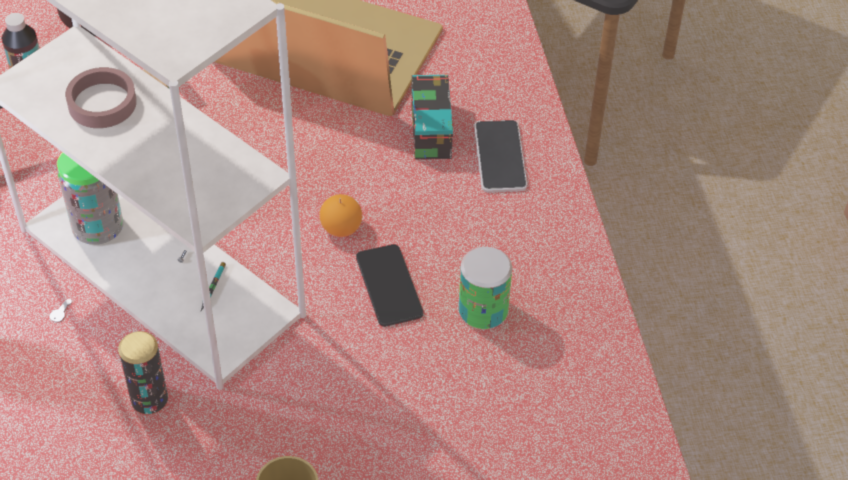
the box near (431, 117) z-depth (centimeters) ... 246
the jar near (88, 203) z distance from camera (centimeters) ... 228
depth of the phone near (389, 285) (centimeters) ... 232
